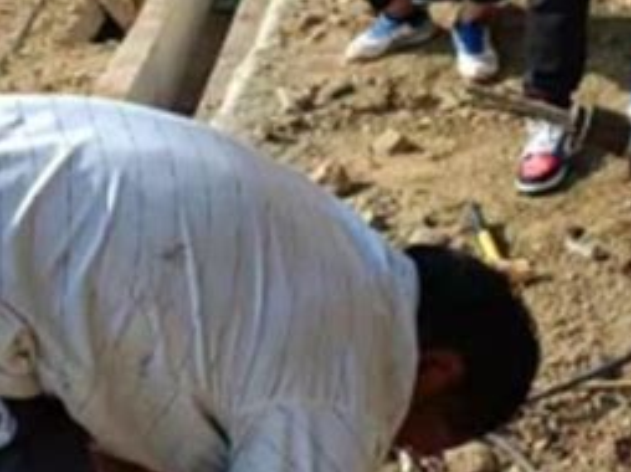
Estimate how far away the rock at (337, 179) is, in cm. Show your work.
Opposite edges: (319, 163), (362, 190)
True size ≈ 14.9 cm
Size in pixels = √((362 − 319)² + (190 − 163)²) = 51 px
Focal length ≈ 1870 px
Depth = focal length × true size / size in pixels = 1870 × 14.9 / 51 = 546.3 cm
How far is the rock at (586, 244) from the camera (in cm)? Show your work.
Opposite edges: (567, 229), (604, 260)
True size ≈ 12.6 cm
Size in pixels = √((604 − 567)² + (260 − 229)²) = 48 px
Depth = focal length × true size / size in pixels = 1870 × 12.6 / 48 = 490.9 cm
